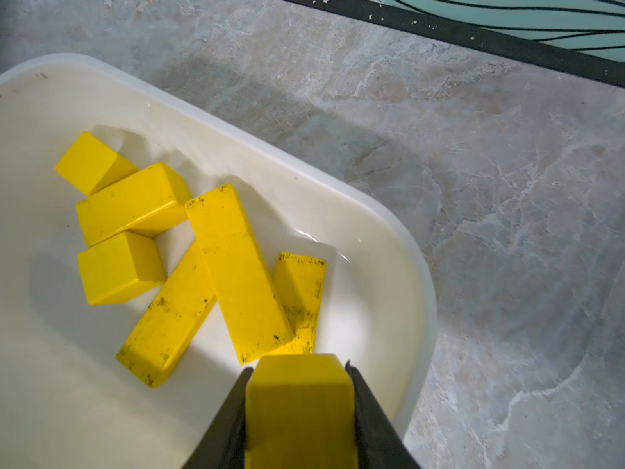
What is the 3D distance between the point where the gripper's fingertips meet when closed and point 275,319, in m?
0.04

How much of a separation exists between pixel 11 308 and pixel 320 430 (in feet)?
0.69

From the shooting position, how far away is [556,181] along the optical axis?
190mm

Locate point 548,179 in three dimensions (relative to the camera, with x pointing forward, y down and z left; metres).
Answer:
(0.190, -0.035, -0.159)

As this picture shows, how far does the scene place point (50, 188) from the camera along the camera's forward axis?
16.3 cm

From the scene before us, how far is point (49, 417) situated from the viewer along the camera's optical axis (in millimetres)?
121

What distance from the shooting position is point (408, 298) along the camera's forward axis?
11.7 cm

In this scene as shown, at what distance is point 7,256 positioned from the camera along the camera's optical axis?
0.15 meters

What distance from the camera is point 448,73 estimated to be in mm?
203

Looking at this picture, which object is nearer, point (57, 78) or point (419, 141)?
point (57, 78)

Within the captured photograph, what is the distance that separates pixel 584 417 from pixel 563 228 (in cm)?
10.5

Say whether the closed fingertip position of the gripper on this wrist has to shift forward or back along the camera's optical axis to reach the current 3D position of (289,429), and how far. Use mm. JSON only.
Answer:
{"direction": "back", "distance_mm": 28}

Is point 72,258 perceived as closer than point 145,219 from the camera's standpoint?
No

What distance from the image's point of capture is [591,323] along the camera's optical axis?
0.17 metres

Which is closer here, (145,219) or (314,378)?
(314,378)

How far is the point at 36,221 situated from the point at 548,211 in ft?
1.12

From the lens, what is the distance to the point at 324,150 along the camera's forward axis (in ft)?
0.62

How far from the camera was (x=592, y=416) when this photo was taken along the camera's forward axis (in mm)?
164

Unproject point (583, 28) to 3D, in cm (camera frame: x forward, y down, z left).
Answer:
(21.1, -14.5, -20.2)

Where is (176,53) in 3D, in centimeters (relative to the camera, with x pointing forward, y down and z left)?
(20.3, -13.6, 11.0)

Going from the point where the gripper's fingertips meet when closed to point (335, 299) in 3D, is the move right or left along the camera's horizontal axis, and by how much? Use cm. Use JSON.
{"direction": "right", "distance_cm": 2.0}

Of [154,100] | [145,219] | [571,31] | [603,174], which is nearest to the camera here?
[154,100]

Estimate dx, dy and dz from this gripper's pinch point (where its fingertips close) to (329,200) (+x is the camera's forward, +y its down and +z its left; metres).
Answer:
(0.027, -0.064, -0.014)

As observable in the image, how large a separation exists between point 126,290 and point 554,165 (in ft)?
0.94

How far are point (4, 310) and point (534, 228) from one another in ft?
1.12

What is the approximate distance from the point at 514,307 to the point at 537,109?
13.3 cm

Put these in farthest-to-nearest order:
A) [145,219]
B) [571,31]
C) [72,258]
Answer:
[571,31] > [72,258] > [145,219]
